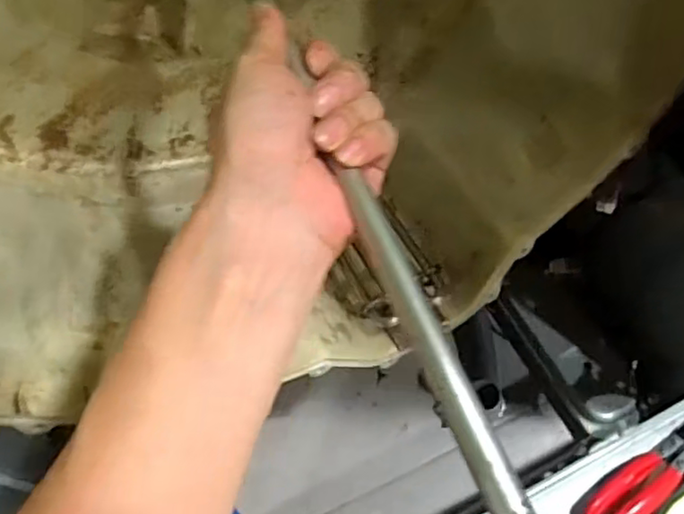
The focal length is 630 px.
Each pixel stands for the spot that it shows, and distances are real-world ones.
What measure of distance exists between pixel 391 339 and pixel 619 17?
280 mm

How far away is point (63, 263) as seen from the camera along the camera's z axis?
0.432 meters

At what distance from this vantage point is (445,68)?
1.799 ft

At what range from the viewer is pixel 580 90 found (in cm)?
45.7

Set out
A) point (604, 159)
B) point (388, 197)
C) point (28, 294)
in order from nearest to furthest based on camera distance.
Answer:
point (28, 294), point (604, 159), point (388, 197)

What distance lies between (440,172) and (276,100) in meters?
0.319

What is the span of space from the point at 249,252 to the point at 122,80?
0.294 meters

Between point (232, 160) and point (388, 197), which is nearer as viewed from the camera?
point (232, 160)

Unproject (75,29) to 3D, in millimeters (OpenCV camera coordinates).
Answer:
(-181, -155, 424)

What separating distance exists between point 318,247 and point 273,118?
0.053 m

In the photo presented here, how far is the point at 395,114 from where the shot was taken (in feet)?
1.890

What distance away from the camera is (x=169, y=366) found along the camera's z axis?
228mm

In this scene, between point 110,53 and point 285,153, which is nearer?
point 285,153

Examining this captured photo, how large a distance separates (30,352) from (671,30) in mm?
438

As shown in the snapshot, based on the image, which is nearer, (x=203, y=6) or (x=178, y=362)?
(x=178, y=362)

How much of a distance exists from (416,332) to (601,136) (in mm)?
279

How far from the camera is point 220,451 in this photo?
0.761 ft

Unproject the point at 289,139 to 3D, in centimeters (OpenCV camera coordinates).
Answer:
(-2.1, -4.6, 24.9)

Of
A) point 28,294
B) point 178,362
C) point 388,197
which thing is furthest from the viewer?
point 388,197

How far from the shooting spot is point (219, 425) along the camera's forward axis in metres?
0.232

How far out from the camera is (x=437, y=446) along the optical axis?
65.5 centimetres

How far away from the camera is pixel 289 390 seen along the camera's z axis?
0.680 meters

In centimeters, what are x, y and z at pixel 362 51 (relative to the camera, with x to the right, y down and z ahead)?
(1.8, -18.5, 56.6)
